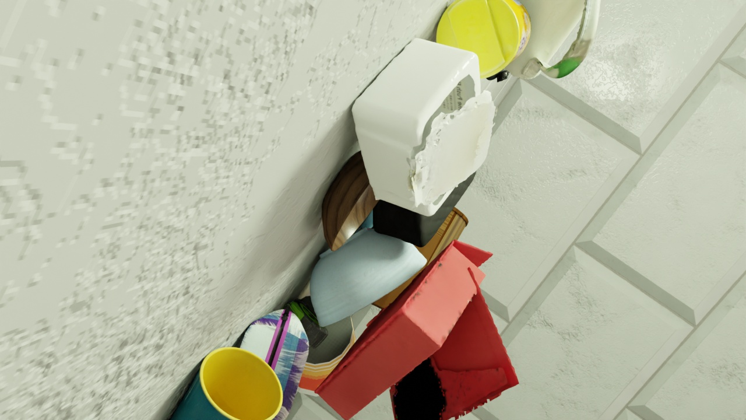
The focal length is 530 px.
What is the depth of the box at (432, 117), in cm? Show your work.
Opposite edges: (422, 38), (422, 215)
Real size: about 13.2 cm
Size in the image = 215 - 38 = 177 px
Depth = focal length * real size / size in the image = 530 * 13.2 / 177 = 39.5 cm
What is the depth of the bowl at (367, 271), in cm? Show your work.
Opposite edges: (313, 311), (416, 248)
Real size: about 14.7 cm
Size in the image = sqrt((416 - 313)^2 + (311 - 248)^2) = 121 px
Depth = focal length * real size / size in the image = 530 * 14.7 / 121 = 64.4 cm
